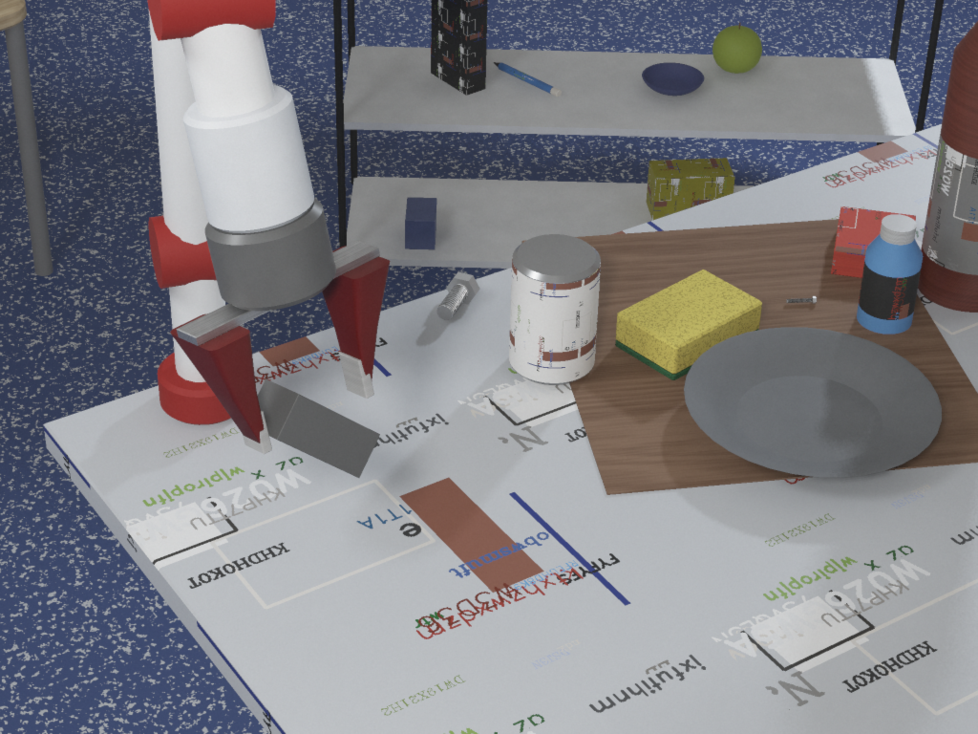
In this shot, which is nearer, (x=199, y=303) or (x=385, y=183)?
(x=199, y=303)

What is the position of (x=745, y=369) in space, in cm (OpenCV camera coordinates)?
(21.9, 0.2, 175.1)

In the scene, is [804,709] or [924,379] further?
[924,379]

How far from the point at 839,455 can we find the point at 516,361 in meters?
0.285

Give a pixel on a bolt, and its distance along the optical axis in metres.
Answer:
[457,294], 1.826 metres

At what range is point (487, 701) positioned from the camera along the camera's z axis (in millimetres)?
1433

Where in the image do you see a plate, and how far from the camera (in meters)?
(813, 401), 1.725 meters

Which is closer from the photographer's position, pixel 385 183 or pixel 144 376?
pixel 144 376

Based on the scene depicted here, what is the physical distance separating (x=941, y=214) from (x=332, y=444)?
30.98 inches

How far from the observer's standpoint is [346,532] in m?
1.580

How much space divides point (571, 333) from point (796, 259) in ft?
1.015

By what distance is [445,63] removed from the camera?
10.550ft

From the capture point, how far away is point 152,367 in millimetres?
3024

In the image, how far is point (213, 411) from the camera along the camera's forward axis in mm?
1679

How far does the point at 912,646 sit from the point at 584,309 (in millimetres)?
403

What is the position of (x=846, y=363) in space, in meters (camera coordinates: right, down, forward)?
(0.307, -0.003, 1.758)

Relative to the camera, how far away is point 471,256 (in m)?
3.272

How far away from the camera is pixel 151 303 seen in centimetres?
316.5

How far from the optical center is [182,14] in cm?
109.4
